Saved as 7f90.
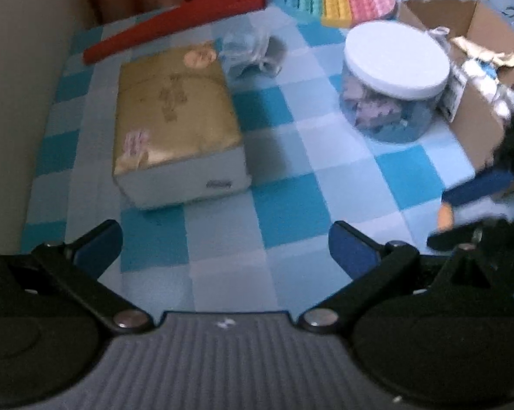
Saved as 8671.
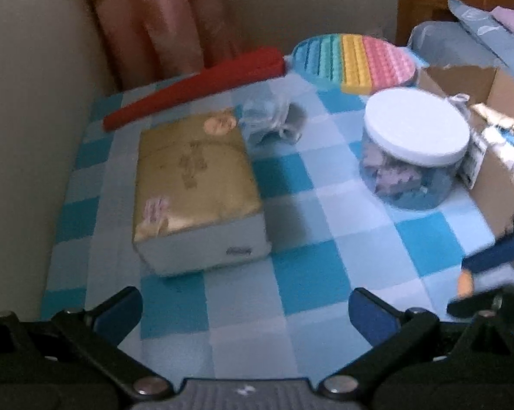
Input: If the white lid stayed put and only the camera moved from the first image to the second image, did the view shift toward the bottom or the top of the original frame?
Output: the top
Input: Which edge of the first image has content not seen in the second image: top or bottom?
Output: bottom
